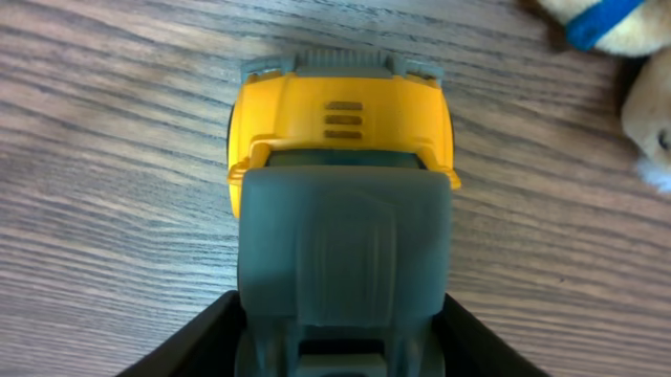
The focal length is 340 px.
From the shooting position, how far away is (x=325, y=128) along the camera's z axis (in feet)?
0.251

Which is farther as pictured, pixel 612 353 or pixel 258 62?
pixel 612 353

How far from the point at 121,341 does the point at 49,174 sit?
8.1cm

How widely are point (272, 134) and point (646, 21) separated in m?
0.105

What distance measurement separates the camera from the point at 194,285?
143mm

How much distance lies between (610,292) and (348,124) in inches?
5.91

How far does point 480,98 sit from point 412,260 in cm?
7.5

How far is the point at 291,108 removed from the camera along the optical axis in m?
0.078

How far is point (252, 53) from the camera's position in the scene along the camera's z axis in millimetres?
111

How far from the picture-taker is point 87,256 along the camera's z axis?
0.137 m

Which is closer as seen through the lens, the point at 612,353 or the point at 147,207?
the point at 147,207

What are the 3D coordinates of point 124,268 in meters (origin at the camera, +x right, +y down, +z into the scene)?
(-0.086, 0.034, 0.139)

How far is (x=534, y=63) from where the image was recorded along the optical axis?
0.373ft

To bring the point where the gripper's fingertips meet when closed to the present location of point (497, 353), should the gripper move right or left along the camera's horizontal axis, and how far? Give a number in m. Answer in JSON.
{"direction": "right", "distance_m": 0.030}

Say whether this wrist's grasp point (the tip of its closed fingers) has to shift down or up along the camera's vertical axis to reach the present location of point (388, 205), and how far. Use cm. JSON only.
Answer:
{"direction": "up", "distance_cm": 3.1}

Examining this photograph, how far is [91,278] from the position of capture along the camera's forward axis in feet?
0.462

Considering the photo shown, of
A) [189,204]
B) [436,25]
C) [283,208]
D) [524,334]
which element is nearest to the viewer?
[283,208]

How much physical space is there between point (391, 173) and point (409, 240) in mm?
14

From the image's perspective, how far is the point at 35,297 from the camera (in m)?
0.144

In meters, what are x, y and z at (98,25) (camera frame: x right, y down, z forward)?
(-0.075, -0.052, 0.107)

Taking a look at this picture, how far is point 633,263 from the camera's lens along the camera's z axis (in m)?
0.142

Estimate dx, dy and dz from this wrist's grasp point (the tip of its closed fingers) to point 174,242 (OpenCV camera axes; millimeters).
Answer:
(-63, -13, 40)

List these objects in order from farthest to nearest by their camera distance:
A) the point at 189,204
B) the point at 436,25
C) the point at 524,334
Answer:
1. the point at 524,334
2. the point at 189,204
3. the point at 436,25

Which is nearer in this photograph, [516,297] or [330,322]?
[330,322]

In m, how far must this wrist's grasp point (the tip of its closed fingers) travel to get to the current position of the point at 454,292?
0.074

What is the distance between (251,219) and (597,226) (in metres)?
0.140

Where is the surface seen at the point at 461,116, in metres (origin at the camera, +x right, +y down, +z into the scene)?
(0.045, -0.025, 0.119)
